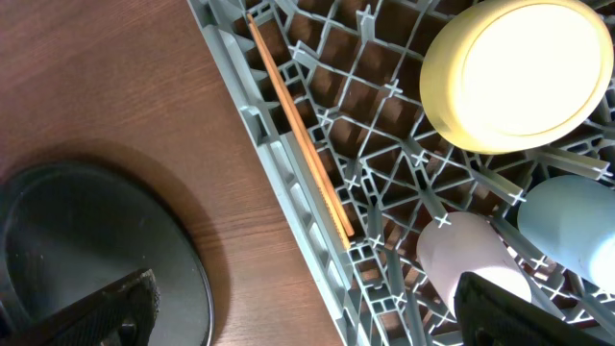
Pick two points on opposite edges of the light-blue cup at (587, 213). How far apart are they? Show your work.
Actual span ≈ 7.0 cm
Endpoints: (559, 263), (603, 186)
Span in the image = sqrt((603 - 559)^2 + (263 - 186)^2) = 89 px
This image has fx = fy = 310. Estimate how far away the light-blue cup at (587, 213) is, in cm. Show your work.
Depth = focal length * actual span / span in the image = 310 * 7.0 / 89 = 24.4 cm
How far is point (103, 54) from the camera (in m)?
0.363
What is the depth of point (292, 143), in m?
0.293
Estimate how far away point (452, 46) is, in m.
0.213
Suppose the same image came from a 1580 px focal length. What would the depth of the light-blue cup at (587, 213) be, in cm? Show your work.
Depth = focal length * actual span / span in the image = 1580 * 7.0 / 89 = 124.3 cm
